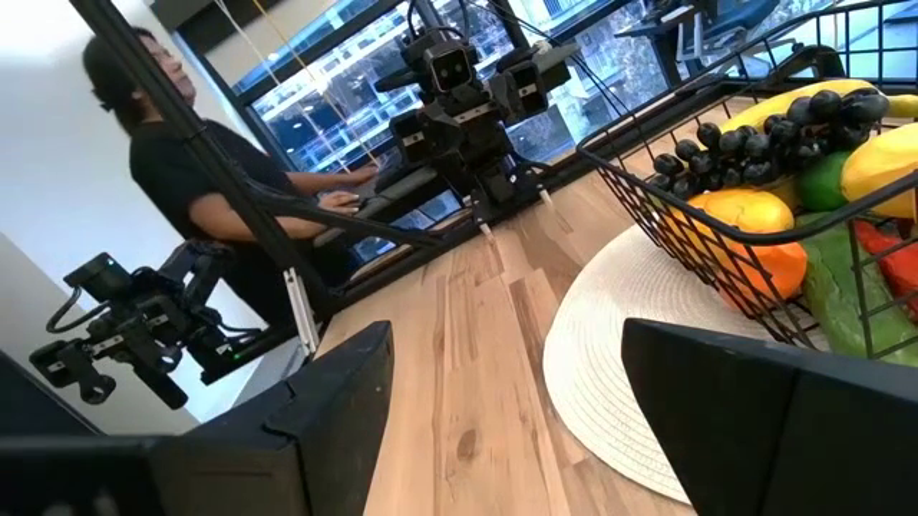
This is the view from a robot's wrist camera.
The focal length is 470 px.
Tell me the along-axis distance from the gripper's tips to the green cucumber at 829,287. I need it in centimeters. Leave out the unit.
Answer:
13.9
I need to center on the green cucumber at 829,287. Shift left or right?
Answer:
right
